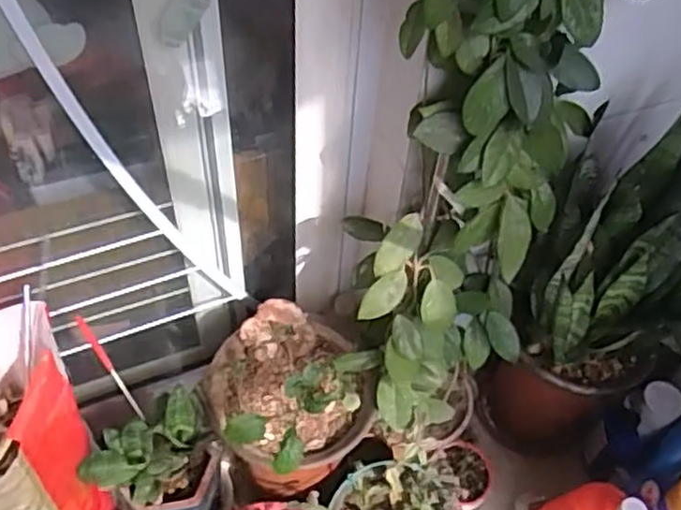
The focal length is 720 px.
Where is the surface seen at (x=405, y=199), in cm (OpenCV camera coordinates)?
(8.2, -7.0, 90.9)

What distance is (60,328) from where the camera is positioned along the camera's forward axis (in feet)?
3.521

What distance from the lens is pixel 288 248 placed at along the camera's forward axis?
1101 mm

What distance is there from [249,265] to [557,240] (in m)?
0.469

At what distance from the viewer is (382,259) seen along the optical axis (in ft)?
2.732

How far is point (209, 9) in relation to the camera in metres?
0.748

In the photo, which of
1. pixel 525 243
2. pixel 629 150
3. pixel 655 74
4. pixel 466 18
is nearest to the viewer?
pixel 466 18

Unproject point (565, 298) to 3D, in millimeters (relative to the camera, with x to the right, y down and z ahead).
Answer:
(277, 53, 875)

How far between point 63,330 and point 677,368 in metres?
1.039

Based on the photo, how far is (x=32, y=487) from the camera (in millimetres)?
819

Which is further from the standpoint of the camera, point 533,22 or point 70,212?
point 70,212

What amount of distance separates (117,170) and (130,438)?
0.364 meters

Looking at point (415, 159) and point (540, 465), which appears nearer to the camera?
point (415, 159)

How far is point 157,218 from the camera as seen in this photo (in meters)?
0.950

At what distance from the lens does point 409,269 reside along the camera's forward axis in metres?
0.875

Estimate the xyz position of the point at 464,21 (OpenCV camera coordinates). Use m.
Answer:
(0.119, -0.224, 0.689)

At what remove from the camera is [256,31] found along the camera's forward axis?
1.280 m

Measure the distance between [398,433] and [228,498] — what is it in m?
0.296

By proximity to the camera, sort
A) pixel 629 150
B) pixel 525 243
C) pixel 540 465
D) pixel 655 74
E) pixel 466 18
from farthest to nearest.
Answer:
pixel 540 465 > pixel 629 150 > pixel 655 74 > pixel 525 243 > pixel 466 18

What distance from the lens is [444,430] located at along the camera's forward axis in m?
1.158

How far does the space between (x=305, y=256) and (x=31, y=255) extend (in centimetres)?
38.6

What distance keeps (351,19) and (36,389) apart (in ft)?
1.797

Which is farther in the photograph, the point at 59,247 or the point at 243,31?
the point at 243,31
